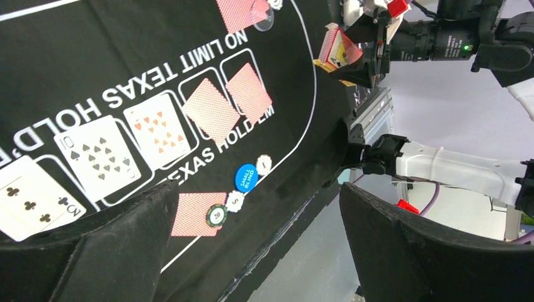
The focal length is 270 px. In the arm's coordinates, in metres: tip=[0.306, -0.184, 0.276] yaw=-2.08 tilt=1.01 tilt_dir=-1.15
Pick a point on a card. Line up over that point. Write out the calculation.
Card: at (91, 145)
Spot straight below the gripper: (116, 147)
Error right in the image ≈ -0.027 m
Error up in the image ≈ 0.005 m
Image right, in the arm's axes = (cos(yaw), sin(yaw)) = (cos(-2.08), sin(-2.08)) = (-0.487, -0.873)
Image up, in the arm's axes = (-sin(yaw), cos(yaw)) = (0.873, -0.487)
Move = error right * image right + error up * image up = -0.027 * (-0.487, -0.873) + 0.005 * (0.873, -0.487) = (0.018, 0.021) m
New position = tip + move = (0.306, -0.184) + (0.018, 0.021) = (0.324, -0.163) m
Distance to move = sqrt(0.018^2 + 0.021^2) = 0.028 m
Lined up to begin with (within 0.02 m)? 0.028 >= 0.02, so no
